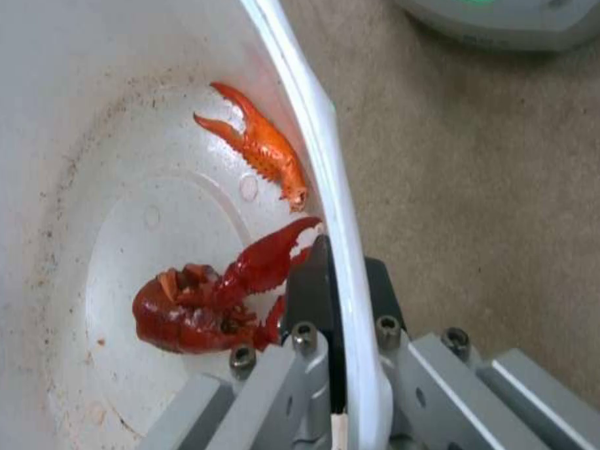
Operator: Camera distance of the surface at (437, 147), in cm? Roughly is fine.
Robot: 65 centimeters or so.
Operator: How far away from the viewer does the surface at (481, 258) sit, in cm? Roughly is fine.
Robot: It's 62 centimeters away.
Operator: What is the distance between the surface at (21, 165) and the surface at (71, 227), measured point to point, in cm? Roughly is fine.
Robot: Around 4 centimeters.
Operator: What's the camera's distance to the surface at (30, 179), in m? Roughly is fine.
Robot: I'd estimate 0.19 meters.
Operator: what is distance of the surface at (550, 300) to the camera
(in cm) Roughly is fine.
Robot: Looks like 57 centimeters.
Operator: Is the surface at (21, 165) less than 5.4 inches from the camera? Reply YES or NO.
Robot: NO
